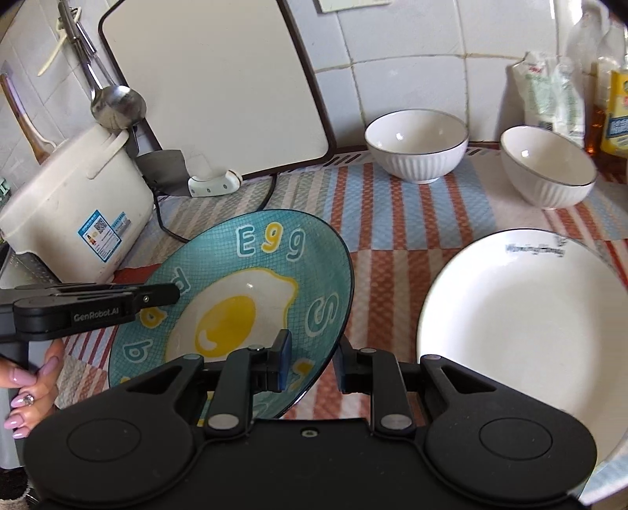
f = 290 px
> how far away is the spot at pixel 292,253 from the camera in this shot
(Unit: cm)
20.8 cm
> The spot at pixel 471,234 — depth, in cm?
25.2 cm
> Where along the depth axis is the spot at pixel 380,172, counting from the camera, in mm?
348 mm
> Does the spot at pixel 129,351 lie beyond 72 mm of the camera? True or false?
true
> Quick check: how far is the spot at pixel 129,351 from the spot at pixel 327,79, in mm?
383 mm
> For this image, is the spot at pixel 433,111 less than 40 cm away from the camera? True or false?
true
